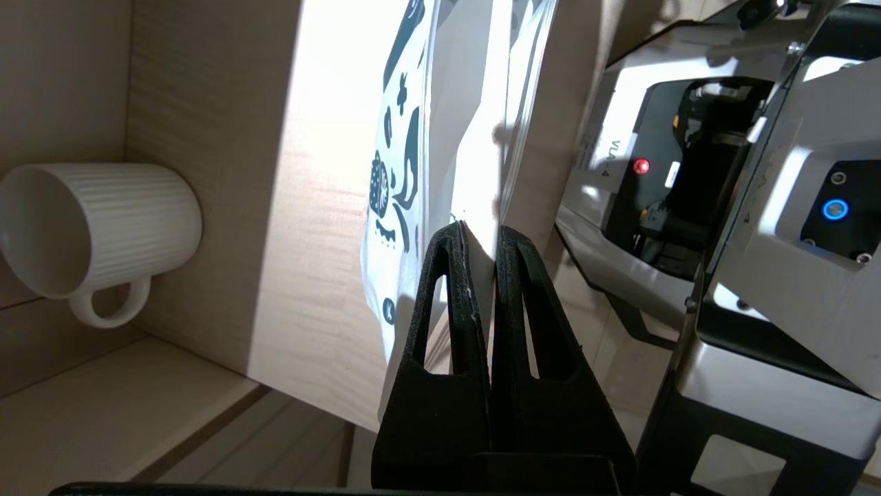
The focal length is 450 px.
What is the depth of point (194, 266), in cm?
37.7
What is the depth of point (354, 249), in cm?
33.9
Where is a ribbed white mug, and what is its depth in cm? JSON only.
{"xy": [99, 219], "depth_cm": 28.5}
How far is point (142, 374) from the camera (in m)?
0.36
